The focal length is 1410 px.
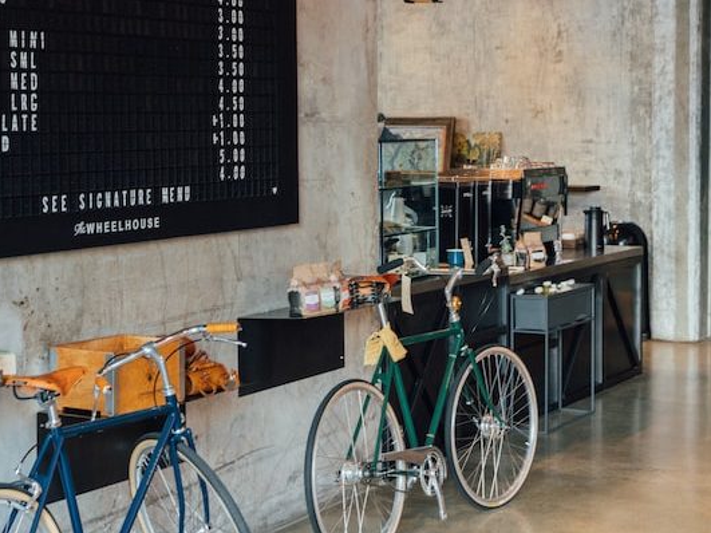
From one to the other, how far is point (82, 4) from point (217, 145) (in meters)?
0.95

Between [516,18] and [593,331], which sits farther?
[516,18]

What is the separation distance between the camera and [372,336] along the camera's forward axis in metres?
5.85

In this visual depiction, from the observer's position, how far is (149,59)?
515cm

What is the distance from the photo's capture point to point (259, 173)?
5.82 m

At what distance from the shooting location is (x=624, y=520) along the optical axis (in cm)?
631

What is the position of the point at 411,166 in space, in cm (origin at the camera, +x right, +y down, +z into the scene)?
(30, -54, 765)

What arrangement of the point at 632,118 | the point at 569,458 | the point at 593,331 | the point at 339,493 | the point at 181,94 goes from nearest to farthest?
1. the point at 181,94
2. the point at 339,493
3. the point at 569,458
4. the point at 593,331
5. the point at 632,118

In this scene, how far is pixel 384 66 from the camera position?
12788 mm

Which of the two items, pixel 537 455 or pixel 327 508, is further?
pixel 537 455

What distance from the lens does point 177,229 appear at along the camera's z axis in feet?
17.6

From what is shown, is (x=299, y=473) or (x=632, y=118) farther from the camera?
(x=632, y=118)

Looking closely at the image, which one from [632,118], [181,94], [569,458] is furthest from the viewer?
[632,118]

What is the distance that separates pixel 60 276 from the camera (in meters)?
4.84

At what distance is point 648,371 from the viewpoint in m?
10.2

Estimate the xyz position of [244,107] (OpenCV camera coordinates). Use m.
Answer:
(-0.45, -0.64, 5.70)

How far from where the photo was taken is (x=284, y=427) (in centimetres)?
612

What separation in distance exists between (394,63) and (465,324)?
17.8 feet

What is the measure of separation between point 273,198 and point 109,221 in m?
1.07

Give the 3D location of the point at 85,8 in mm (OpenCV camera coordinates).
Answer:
(-932, -888, 4804)

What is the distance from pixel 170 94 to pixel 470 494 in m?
2.30

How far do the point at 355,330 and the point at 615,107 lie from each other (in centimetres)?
583

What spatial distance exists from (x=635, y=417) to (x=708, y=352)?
2.71m
